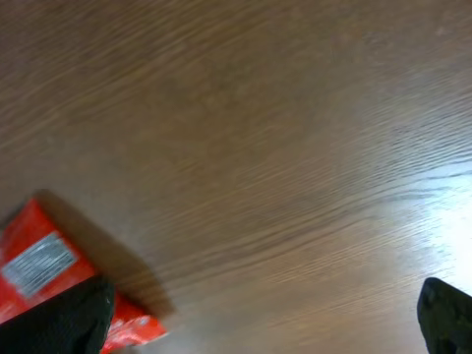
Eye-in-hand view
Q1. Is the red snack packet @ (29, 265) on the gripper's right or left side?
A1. left

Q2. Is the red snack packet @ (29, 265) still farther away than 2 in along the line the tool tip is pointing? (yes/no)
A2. yes

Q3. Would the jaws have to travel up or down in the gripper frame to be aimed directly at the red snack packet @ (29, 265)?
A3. down

